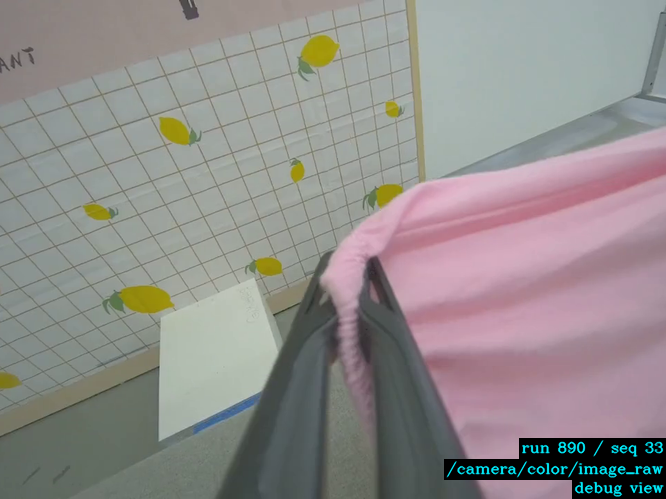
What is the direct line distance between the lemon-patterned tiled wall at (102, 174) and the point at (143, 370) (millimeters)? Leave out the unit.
498
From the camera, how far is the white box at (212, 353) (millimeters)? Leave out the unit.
658
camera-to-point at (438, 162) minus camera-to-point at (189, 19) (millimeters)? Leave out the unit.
551
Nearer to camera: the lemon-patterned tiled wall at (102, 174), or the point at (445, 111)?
lemon-patterned tiled wall at (102, 174)
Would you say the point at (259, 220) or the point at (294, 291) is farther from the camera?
point at (294, 291)
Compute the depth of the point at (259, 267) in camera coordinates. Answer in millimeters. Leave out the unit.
783
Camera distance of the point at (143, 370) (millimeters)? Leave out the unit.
818
